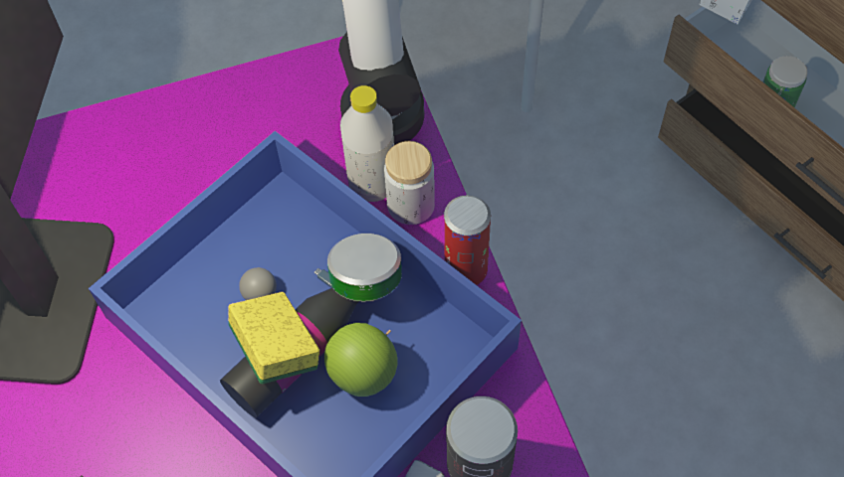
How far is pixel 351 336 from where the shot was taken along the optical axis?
1.245 meters

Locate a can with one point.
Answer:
(481, 438)

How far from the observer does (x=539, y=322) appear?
2372 millimetres

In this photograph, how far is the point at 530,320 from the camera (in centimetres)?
237.5

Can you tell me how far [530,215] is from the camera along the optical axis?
2.509 meters

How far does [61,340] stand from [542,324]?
124.4 centimetres

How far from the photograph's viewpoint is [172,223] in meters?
1.337

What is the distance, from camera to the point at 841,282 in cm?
233.0

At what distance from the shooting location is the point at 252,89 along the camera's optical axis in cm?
153.3

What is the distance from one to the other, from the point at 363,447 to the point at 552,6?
5.926 ft

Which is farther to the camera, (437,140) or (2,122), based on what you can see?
(437,140)

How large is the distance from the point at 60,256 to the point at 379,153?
420 mm

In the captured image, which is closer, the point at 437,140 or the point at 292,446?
the point at 292,446

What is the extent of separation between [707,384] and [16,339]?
1.446 metres

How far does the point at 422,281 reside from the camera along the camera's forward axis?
1.371 m

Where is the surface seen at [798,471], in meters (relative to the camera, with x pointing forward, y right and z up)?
(2.195, 0.739, -0.458)

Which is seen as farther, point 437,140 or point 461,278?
point 437,140

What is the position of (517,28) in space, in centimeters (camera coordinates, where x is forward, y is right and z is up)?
(278.8, 23.7, 52.5)
